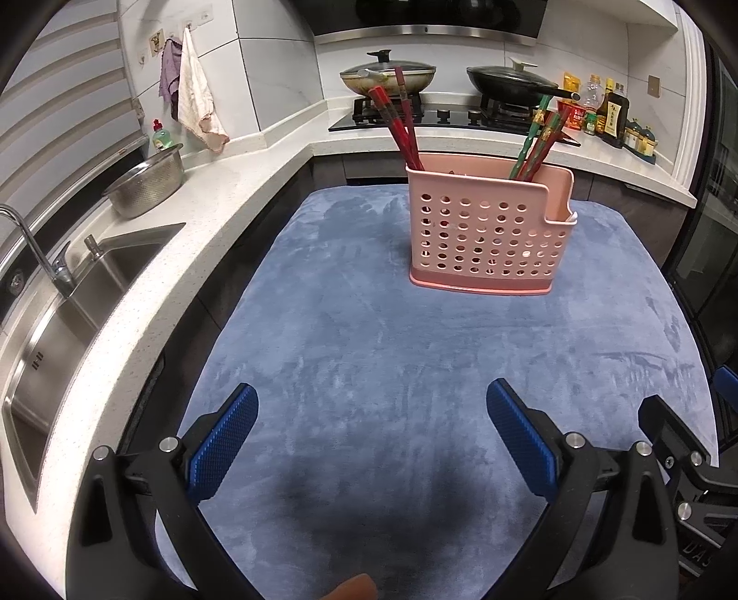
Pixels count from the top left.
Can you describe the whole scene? A pink basket with holes stands on a blue-grey surface, holding red and green sticks that look like chopsticks. A pale counter curves around it, with a metal sink and bowl on the left, two lidded pans on a stove at the back, and bottles to the right. Black gripper fingers with blue pads reach in from the bottom of the view.
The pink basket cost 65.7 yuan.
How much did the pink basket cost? 65.7 yuan
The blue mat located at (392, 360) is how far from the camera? 281 mm, roughly.
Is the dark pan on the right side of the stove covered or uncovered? It is covered with a lid.
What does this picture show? A kitchen seen from a gripper camera, with a pink basket of chopsticks on a blue-grey surface and counters with a sink and stove around it.
